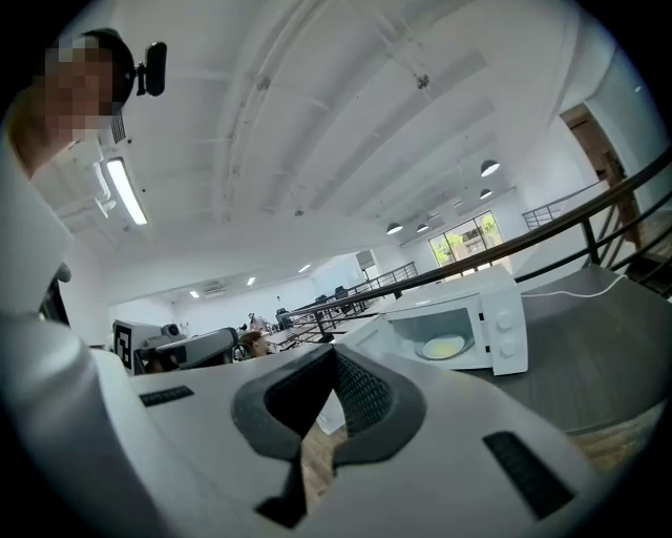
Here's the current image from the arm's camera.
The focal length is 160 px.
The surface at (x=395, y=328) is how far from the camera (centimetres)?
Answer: 56.8 centimeters
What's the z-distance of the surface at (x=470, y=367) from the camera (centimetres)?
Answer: 33.4 centimeters
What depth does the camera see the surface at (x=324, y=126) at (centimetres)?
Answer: 203.9 centimeters
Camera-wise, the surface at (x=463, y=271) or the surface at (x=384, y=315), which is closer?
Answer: the surface at (x=384, y=315)
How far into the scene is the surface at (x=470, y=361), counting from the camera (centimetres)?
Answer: 33.5 centimeters
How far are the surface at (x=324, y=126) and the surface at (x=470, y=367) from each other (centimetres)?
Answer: 310.8 centimeters
